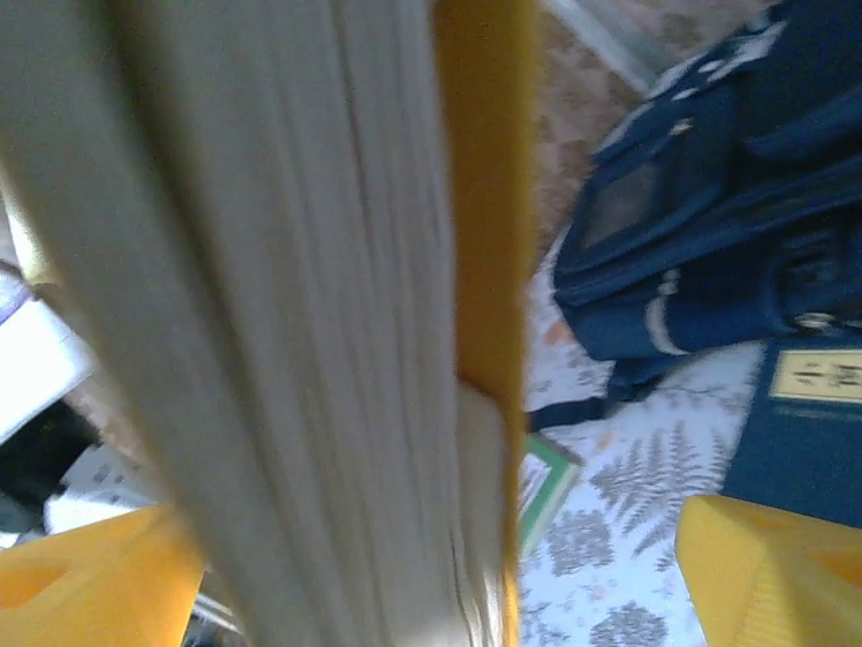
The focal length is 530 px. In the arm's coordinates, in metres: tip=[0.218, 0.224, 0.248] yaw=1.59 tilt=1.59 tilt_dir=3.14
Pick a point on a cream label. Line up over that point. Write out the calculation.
Cream label: at (824, 376)
Spot straight below the gripper: below the image
Error right in the image ~ 0.073 m
Error up in the image ~ 0.181 m
Image right, in the arm's axes = (cos(yaw), sin(yaw)) = (cos(1.59), sin(1.59)) = (-0.019, 1.000)
Image up, in the arm's axes = (-sin(yaw), cos(yaw)) = (-1.000, -0.019)
Move = error right * image right + error up * image up = 0.073 * (-0.019, 1.000) + 0.181 * (-1.000, -0.019) = (-0.182, 0.070) m
Target = tip + move = (0.218, 0.224) + (-0.182, 0.070) = (0.036, 0.294) m
Length of the move = sqrt((-0.182)**2 + 0.070**2) = 0.195 m
Lined up already (within 0.02 m)? 0.195 >= 0.02, so no
